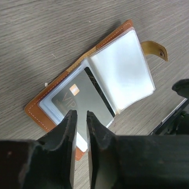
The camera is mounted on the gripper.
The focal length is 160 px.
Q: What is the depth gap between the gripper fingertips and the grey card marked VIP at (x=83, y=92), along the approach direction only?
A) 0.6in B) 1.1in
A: B)
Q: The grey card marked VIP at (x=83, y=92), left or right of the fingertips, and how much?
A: 0.1in to the right
